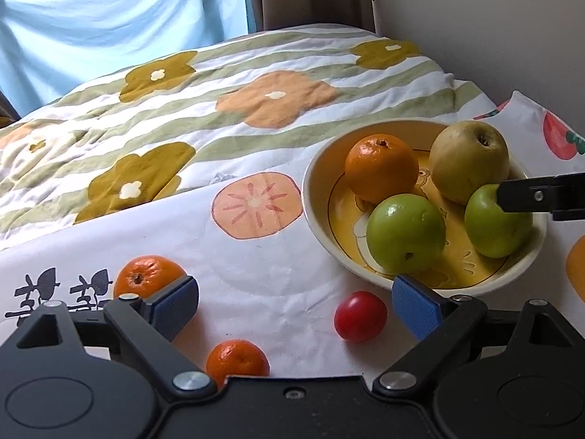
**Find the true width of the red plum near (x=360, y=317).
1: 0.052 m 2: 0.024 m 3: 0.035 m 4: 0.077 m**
3

